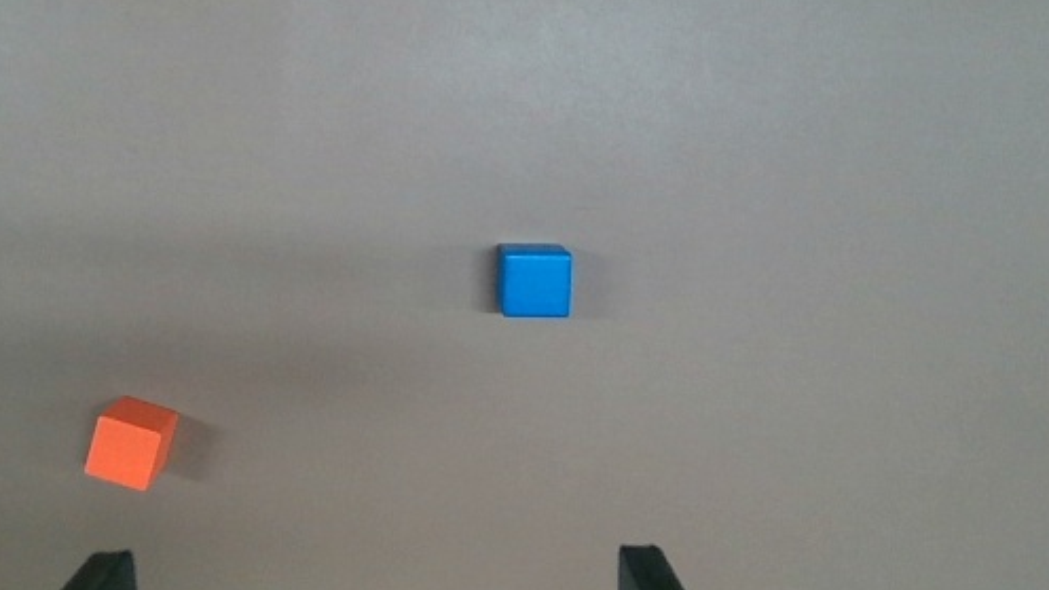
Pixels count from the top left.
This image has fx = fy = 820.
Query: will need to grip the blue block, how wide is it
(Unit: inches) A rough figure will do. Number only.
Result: 2
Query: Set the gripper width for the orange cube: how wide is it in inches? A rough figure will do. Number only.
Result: 2
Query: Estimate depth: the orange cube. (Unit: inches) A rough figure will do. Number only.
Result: 25
